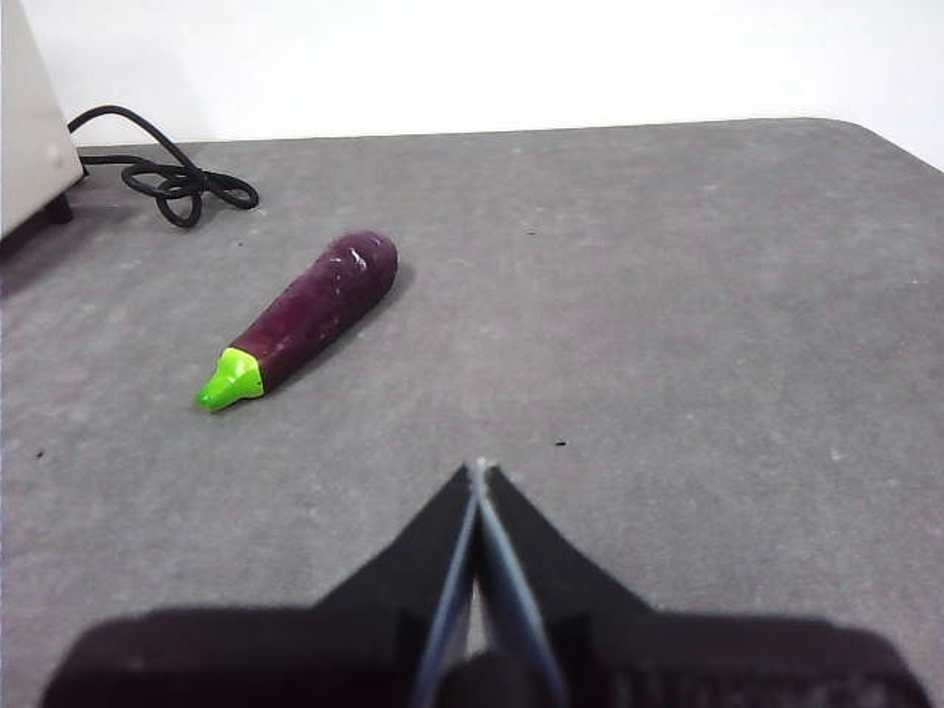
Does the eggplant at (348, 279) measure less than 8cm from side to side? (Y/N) Y
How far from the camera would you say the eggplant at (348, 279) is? 387mm
